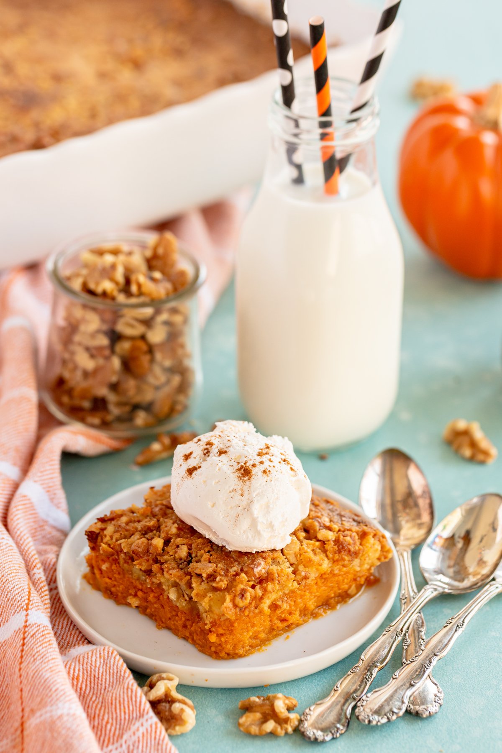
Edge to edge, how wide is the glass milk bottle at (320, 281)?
My estimate is 6.6 centimetres.
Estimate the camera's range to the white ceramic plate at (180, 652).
Estimated at 45.4 centimetres.
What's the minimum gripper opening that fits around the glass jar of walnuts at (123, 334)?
That'd be about 6.4 centimetres.
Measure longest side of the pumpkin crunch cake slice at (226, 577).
It measures roughly 9.9 centimetres.
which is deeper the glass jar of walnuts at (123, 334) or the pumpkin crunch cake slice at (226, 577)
That's the glass jar of walnuts.
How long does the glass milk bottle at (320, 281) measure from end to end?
Roughly 15.1 centimetres at its longest.
